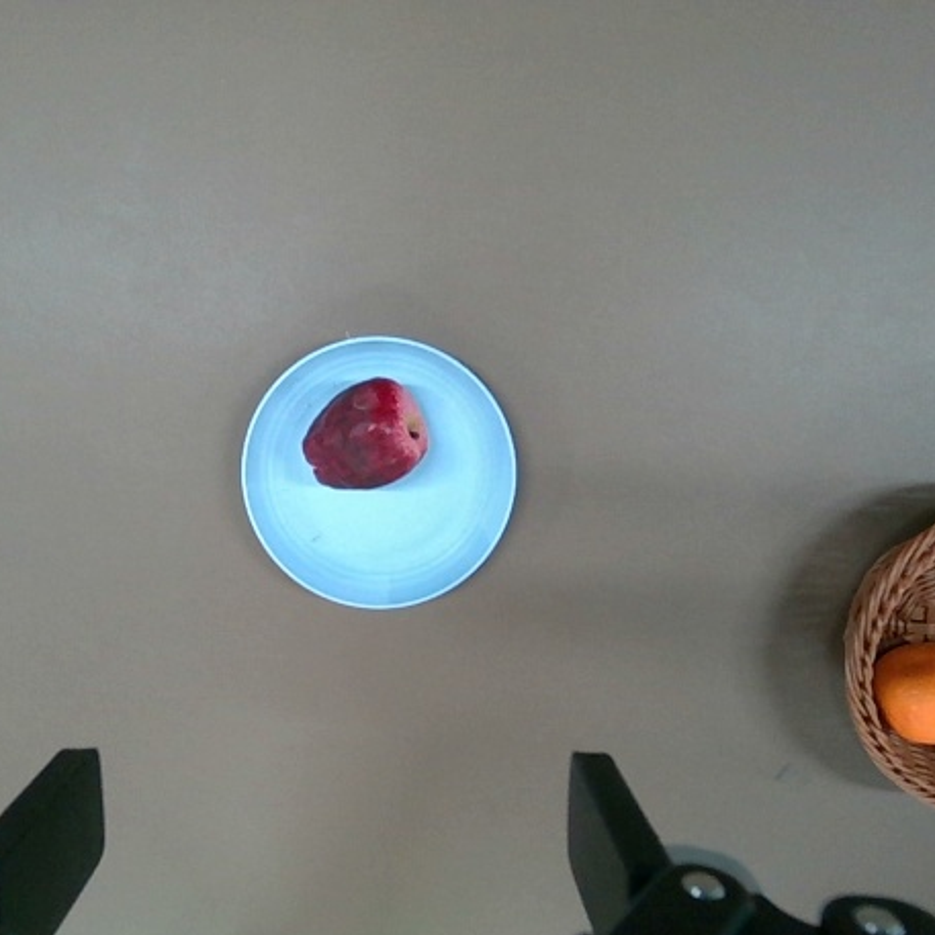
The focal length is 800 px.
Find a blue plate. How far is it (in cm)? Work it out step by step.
Pixel: (389, 547)
Edges: (242, 473), (514, 473)
Size in pixels = 514 - 242 = 272 px
True size ~ 19.9 cm
Depth = focal length * true size / size in pixels = 800 * 19.9 / 272 = 58.5 cm
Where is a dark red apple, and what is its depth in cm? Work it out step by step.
Pixel: (367, 440)
Edges: (311, 464), (421, 409)
Size in pixels = sqrt((421 - 311)**2 + (464 - 409)**2) = 123 px
True size ~ 8.5 cm
Depth = focal length * true size / size in pixels = 800 * 8.5 / 123 = 55.3 cm
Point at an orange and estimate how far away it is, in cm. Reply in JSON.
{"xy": [931, 686], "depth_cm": 54.3}
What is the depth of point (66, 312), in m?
0.585
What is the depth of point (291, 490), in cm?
59.7
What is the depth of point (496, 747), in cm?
63.8
